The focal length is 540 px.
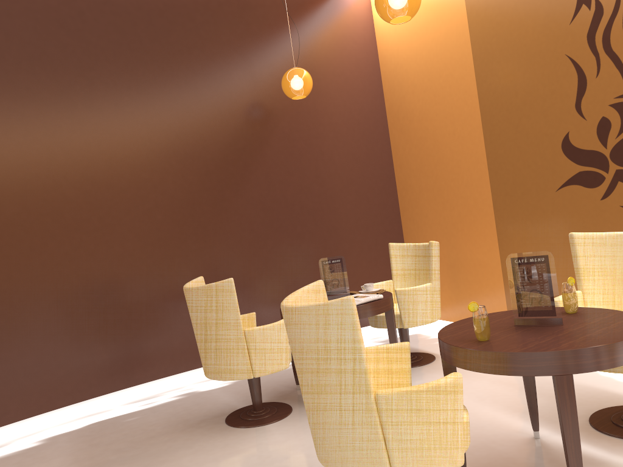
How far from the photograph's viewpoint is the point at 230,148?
17.6 ft

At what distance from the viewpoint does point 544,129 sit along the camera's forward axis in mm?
4146

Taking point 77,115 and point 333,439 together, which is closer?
point 333,439

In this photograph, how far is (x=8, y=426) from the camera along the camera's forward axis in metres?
4.18

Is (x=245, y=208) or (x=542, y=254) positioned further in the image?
(x=245, y=208)

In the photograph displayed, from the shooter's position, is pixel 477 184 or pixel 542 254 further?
pixel 477 184

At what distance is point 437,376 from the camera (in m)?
4.12

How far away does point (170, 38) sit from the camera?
5.13 m

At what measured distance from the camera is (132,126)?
4.88 m

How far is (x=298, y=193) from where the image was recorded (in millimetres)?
5673

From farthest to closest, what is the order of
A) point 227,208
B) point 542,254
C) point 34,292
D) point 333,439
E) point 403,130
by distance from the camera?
point 403,130, point 227,208, point 34,292, point 542,254, point 333,439

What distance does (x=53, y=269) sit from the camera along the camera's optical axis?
4404mm

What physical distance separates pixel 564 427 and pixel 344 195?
161 inches

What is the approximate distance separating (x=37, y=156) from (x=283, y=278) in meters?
2.51

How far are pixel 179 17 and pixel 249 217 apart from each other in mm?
2036

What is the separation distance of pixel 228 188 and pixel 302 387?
138 inches

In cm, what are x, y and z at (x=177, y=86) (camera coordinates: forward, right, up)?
(513, -128, 140)

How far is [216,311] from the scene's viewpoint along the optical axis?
345cm

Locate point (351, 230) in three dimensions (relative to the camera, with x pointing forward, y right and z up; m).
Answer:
(5.92, 0.44, 0.04)

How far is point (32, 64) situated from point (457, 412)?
428 centimetres

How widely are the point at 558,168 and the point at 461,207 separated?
1.20 m

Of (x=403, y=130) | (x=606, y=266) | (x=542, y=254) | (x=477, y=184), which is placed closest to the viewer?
(x=542, y=254)

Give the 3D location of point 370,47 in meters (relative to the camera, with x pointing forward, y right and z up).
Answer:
(6.12, 0.67, 2.11)
